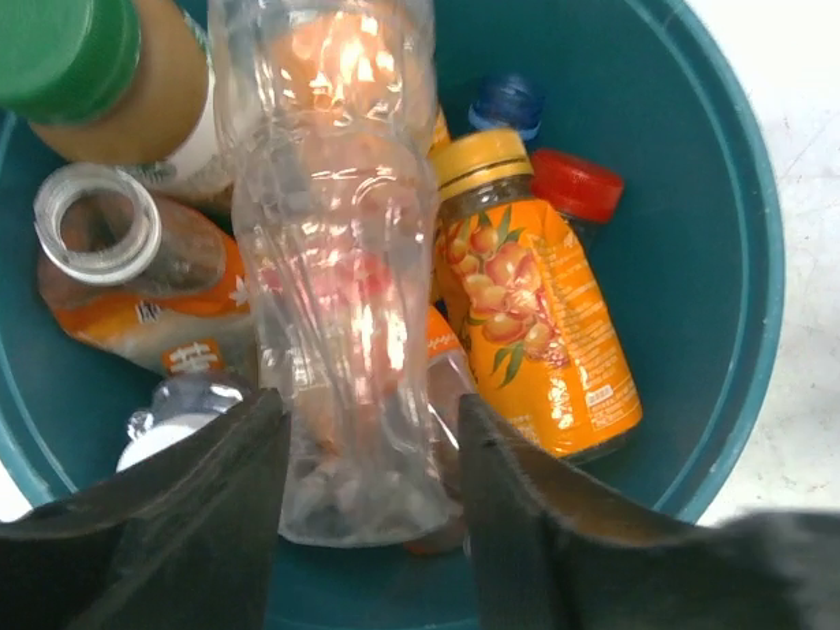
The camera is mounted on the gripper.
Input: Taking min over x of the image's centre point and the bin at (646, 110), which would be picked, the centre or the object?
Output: the centre
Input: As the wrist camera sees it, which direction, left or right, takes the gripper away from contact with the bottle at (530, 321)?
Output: left
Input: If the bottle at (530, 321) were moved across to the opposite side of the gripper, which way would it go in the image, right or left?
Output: left
